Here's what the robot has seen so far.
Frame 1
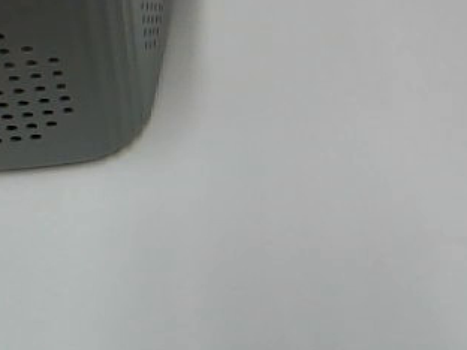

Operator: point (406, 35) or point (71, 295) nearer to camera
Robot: point (71, 295)
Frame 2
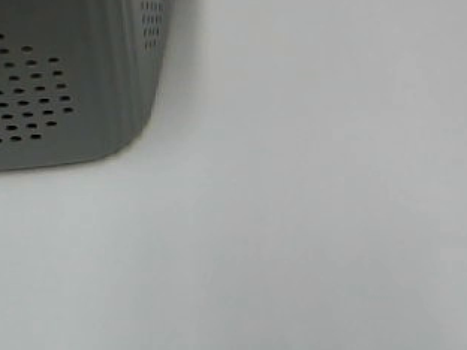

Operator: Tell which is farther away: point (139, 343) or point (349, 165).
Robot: point (349, 165)
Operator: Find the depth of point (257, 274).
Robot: about 0.392 meters
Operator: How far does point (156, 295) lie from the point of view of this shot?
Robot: about 0.386 meters
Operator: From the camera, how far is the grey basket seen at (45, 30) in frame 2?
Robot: about 0.328 meters
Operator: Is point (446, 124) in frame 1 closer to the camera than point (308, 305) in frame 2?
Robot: no
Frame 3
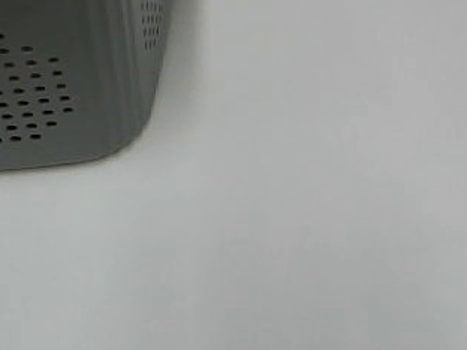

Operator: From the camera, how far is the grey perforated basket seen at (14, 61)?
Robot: about 0.343 meters
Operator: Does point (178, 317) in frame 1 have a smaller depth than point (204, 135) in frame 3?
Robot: yes
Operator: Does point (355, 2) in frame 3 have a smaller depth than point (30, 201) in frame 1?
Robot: no
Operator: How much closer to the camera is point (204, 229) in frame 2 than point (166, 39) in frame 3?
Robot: 0.075 meters
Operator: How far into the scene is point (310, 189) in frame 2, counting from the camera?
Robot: about 0.420 meters
